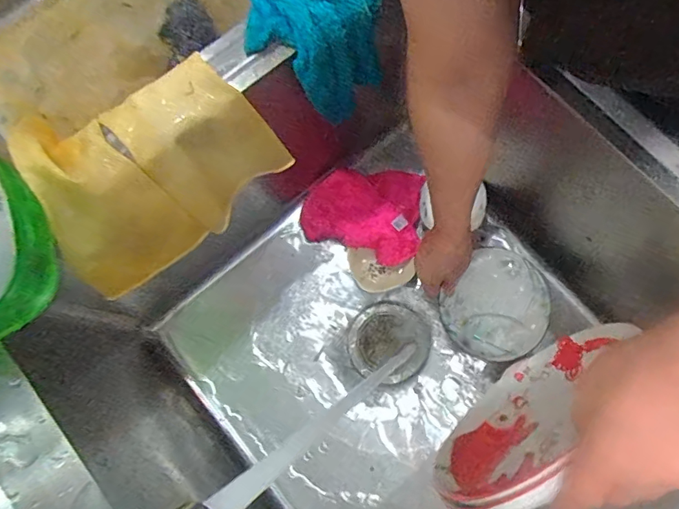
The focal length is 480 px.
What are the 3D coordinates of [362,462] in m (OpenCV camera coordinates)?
(0.030, 0.269, 0.626)

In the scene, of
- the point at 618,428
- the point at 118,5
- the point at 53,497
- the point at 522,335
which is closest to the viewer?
the point at 618,428

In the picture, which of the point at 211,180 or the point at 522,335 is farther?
the point at 522,335

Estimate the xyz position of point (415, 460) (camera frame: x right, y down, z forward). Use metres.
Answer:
(0.099, 0.267, 0.621)

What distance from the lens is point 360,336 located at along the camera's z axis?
68.1cm

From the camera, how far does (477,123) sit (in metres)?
0.414

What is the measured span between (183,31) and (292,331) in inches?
20.19

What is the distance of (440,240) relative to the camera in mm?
542

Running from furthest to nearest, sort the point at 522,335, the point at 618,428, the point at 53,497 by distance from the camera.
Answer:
the point at 522,335 > the point at 53,497 > the point at 618,428

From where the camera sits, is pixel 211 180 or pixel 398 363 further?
pixel 398 363

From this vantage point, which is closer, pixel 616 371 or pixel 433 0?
pixel 616 371

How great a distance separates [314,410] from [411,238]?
270 millimetres

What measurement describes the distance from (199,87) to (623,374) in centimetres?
41.0

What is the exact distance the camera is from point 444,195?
48.9cm

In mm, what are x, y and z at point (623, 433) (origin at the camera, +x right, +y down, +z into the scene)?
(148, 93, 241)

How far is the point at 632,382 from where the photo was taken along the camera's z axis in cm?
24.2

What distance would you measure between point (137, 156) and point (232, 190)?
0.332ft

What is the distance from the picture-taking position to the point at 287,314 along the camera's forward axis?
0.690 meters

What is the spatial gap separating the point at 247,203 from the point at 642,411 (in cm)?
51.4

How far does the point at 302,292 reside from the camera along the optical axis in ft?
2.285

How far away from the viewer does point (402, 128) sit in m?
0.725

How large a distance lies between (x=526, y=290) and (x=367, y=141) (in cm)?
31.7

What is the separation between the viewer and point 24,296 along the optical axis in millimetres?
387
